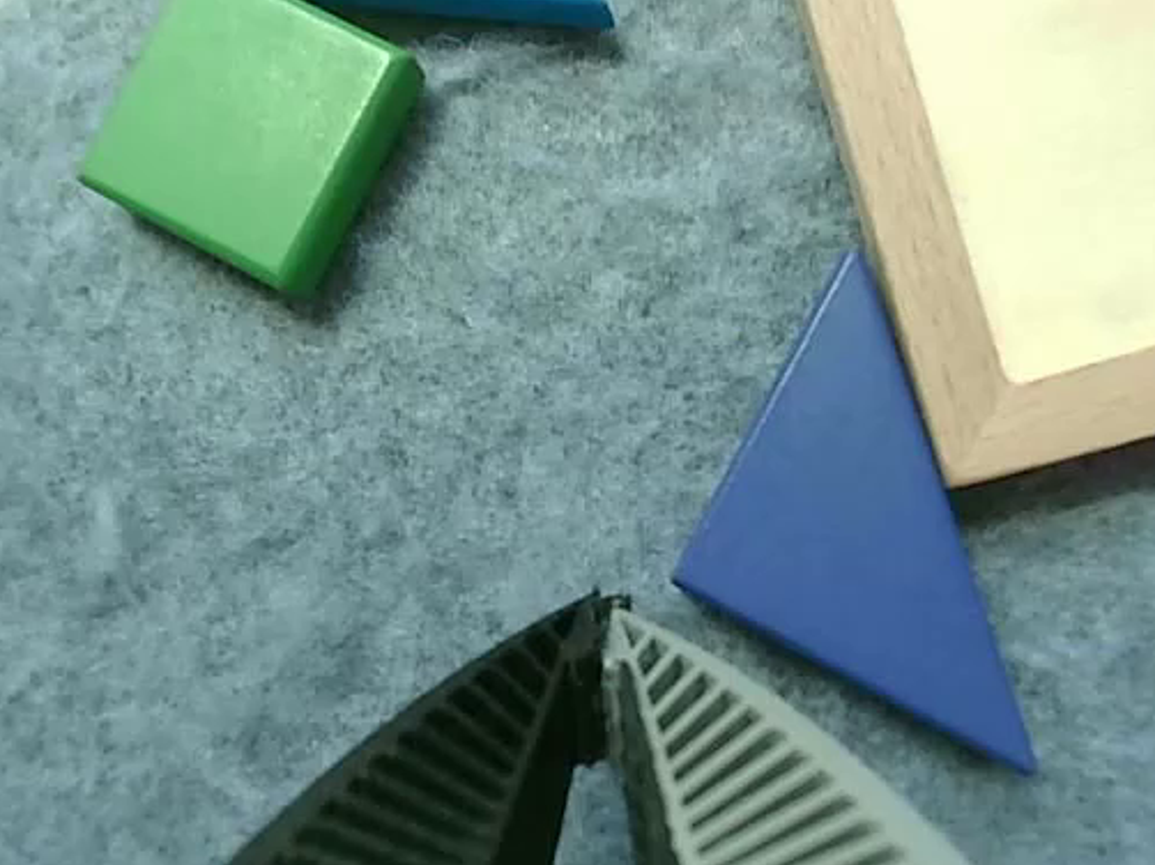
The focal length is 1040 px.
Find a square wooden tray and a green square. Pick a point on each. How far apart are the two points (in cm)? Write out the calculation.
Square wooden tray: pixel (1105, 123), depth ≈ 12.8 cm
Green square: pixel (256, 118), depth ≈ 13.6 cm
Offset in the image plane ≈ 10.7 cm
Depth offset = 13.6 - 12.8 = 0.8 cm
Straight-line distance = √(offset in the image plane² + depth offset²) = √(10.7² + 0.8²) = 10.7 cm
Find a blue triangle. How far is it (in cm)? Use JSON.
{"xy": [824, 544], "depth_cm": 12.4}
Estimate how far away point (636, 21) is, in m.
0.140
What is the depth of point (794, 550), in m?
0.124
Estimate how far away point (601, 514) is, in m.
0.136
